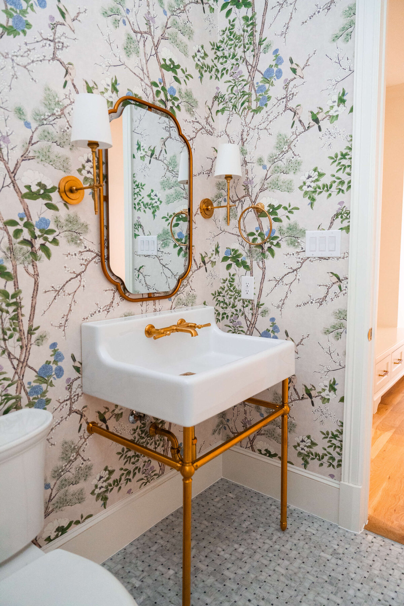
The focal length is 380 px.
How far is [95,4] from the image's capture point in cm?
133

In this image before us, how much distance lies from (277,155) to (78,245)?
1.00 m

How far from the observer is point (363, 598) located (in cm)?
130

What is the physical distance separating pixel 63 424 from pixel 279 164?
1.42 m

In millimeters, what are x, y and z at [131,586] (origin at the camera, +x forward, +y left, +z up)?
(1354, 253, -1012)

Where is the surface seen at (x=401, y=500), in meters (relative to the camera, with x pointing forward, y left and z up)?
(1.84, -0.97, -0.96)

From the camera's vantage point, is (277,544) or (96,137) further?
(277,544)

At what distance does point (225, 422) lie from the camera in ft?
6.86

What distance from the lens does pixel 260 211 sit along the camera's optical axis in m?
1.82

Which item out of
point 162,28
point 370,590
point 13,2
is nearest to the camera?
point 13,2

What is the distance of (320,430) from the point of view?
1.72 m

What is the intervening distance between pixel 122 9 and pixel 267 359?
1421mm

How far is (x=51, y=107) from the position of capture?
4.02ft

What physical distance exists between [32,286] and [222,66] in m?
1.48

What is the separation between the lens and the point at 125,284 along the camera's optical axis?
1.52m

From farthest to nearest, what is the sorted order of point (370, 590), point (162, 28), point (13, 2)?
1. point (162, 28)
2. point (370, 590)
3. point (13, 2)

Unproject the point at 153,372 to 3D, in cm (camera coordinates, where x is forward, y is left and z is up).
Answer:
(115, 15, -21)

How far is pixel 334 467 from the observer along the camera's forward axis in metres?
1.69

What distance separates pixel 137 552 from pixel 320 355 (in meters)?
1.12

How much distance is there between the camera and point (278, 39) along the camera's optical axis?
1.70 metres

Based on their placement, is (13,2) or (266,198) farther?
(266,198)

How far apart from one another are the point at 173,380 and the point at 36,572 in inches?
22.1

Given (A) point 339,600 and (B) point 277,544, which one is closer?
(A) point 339,600
